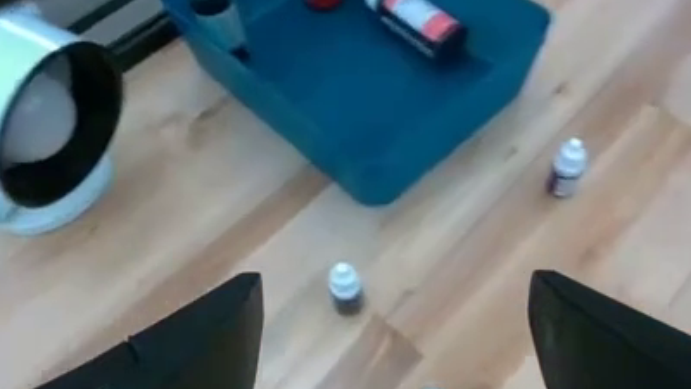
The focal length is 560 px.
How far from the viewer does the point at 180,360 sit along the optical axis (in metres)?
0.07

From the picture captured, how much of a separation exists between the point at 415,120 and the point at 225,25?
168 millimetres

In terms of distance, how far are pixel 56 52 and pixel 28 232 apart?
16.1cm

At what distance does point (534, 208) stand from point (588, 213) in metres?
0.04

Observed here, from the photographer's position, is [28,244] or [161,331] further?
[28,244]

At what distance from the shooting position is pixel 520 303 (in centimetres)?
34.5

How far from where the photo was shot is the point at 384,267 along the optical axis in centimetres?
36.7

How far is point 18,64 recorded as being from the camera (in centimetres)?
29.3

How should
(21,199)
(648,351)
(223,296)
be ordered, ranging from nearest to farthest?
(648,351) < (223,296) < (21,199)

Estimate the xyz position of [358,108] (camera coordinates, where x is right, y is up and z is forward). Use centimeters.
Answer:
(1.1, 6.9, 45.0)

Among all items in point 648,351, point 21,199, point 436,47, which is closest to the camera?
point 648,351

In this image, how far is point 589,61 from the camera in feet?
1.50

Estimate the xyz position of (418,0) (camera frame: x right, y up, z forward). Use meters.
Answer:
(0.060, 0.159, 0.461)

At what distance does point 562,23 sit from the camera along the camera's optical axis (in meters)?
0.48

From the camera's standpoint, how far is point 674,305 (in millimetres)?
335

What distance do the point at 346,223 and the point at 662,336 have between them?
0.32m

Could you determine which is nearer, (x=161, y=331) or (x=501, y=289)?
(x=161, y=331)

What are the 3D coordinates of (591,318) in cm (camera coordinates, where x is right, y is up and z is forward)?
(3.6, -1.8, 8.2)

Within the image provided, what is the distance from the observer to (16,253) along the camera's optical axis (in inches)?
15.78

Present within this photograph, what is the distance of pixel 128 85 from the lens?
49.1 cm

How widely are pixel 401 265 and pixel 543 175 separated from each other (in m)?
0.12

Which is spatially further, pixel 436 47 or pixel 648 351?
pixel 436 47

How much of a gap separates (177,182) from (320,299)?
0.489 ft
